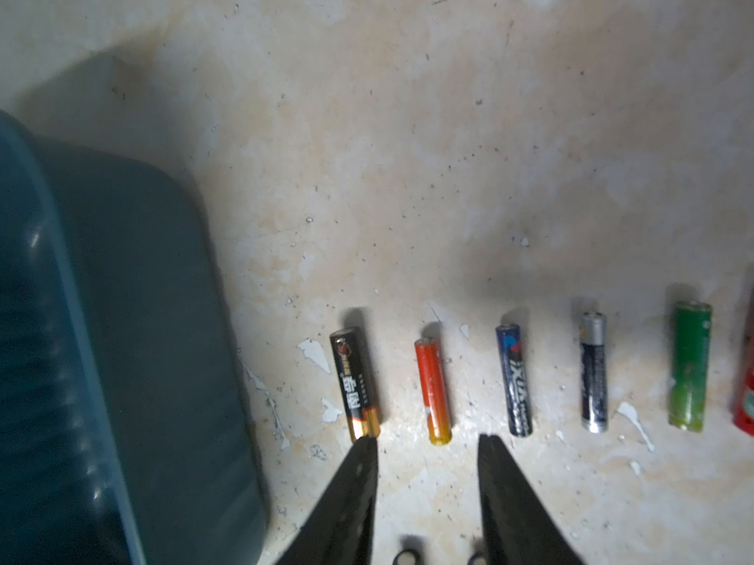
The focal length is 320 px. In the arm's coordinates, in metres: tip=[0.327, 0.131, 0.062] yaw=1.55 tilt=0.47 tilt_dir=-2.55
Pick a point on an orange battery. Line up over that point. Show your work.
Orange battery: at (427, 346)
Where the gripper would land: (457, 383)
Gap right in the picture: about -0.011 m
Gap up in the picture: about 0.019 m
Picture right, in the arm's axes = (cos(yaw), sin(yaw)) = (cos(1.55), sin(1.55)) = (0.021, 1.000)
Picture up, in the arm's axes = (-sin(yaw), cos(yaw)) = (-1.000, 0.021)
Move = gap right * picture right + gap up * picture up = -0.011 * (0.021, 1.000) + 0.019 * (-1.000, 0.021) = (-0.019, -0.011) m
Goal = tip + move = (0.327, 0.131) + (-0.019, -0.011) = (0.308, 0.120) m
Distance to move = sqrt((-0.019)^2 + (-0.011)^2) = 0.022 m
Lined up before moving (within 0.02 m)? 0.022 >= 0.02, so no
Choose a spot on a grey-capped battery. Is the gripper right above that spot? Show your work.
Grey-capped battery: at (593, 388)
Where the gripper would land: (457, 383)
Gap right in the picture: about 0.053 m
Gap up in the picture: about 0.008 m
Picture right, in the arm's axes = (cos(yaw), sin(yaw)) = (cos(1.55), sin(1.55)) = (0.021, 1.000)
Picture up, in the arm's axes = (-sin(yaw), cos(yaw)) = (-1.000, 0.021)
Move = gap right * picture right + gap up * picture up = 0.053 * (0.021, 1.000) + 0.008 * (-1.000, 0.021) = (-0.007, 0.053) m
Goal = tip + move = (0.327, 0.131) + (-0.007, 0.053) = (0.320, 0.184) m
Distance to move = sqrt((-0.007)^2 + 0.053^2) = 0.053 m
Lined up (within 0.02 m)? 0.053 >= 0.02, so no
